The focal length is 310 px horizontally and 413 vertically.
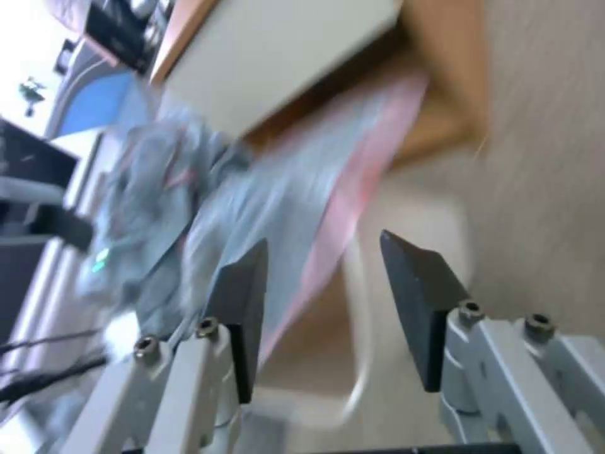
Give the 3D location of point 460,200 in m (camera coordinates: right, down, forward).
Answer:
(0.285, -0.038, 0.556)

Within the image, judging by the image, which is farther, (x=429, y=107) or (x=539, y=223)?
(x=429, y=107)

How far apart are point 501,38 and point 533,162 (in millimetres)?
216

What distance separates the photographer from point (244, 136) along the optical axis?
62.9cm

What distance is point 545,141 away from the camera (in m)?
0.487

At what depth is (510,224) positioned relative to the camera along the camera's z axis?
48.8cm

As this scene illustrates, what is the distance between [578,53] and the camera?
489 mm

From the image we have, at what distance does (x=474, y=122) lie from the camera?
1.721 ft

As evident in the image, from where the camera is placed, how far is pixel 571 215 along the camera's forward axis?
43.7cm

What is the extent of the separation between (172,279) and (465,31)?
0.828 m

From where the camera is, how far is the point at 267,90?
50.2 centimetres

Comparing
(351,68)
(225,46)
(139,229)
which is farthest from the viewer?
(139,229)

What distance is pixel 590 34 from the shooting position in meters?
0.487

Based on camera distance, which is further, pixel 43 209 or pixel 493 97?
pixel 43 209

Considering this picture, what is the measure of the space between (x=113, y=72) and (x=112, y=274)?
475.7 centimetres

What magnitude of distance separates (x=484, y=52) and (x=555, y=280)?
33.5 centimetres

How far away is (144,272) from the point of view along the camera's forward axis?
92.7 centimetres

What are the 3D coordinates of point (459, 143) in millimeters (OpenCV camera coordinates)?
(299, -122, 584)

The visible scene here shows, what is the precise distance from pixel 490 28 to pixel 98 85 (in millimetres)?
5493

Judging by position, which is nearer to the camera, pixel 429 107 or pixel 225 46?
pixel 225 46

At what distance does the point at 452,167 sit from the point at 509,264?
173mm

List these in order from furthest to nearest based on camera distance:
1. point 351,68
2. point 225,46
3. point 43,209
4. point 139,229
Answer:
point 43,209, point 139,229, point 351,68, point 225,46

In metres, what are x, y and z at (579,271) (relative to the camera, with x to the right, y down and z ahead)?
(0.377, 0.044, 0.414)
